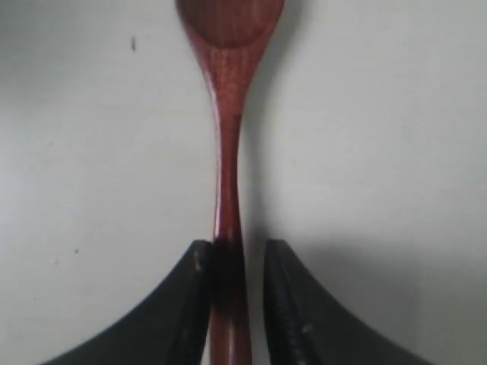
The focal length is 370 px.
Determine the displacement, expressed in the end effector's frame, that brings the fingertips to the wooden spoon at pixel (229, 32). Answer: 0.4 centimeters left; 7.0 centimeters up; 3.5 centimeters forward
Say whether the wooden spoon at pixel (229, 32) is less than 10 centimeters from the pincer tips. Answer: Yes
